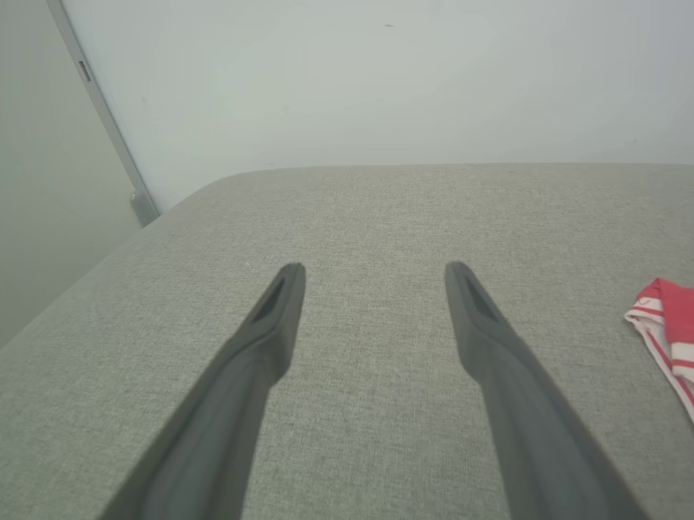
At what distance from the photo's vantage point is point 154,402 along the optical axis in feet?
0.759

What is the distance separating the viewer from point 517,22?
500mm

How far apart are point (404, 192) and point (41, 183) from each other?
0.690 meters

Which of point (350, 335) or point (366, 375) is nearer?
point (366, 375)

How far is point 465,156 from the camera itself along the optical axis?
64.4 cm

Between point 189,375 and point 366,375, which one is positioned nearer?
point 366,375

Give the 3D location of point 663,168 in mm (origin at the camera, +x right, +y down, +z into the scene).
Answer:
(373, -108, 364)

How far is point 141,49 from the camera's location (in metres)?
0.702

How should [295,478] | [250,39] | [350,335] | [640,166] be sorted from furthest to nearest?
1. [250,39]
2. [640,166]
3. [350,335]
4. [295,478]

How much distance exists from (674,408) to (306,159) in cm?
69.8

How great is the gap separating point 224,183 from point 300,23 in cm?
31.2

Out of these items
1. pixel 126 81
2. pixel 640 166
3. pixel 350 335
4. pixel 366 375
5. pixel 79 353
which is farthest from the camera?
pixel 126 81

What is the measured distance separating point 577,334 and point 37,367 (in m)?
0.382

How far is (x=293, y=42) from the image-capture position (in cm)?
61.4

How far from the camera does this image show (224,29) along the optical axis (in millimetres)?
635

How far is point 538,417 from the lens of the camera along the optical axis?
0.058 meters

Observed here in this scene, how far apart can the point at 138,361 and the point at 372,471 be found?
18.0 cm

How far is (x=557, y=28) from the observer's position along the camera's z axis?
0.488 meters

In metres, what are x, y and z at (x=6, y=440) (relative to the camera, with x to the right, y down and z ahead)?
(-0.213, 0.113, 0.234)

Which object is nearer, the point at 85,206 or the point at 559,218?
the point at 559,218

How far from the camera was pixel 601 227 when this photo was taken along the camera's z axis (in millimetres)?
282

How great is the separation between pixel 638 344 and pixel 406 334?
142mm

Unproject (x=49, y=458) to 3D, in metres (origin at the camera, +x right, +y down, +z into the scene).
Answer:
(-0.173, 0.116, 0.218)
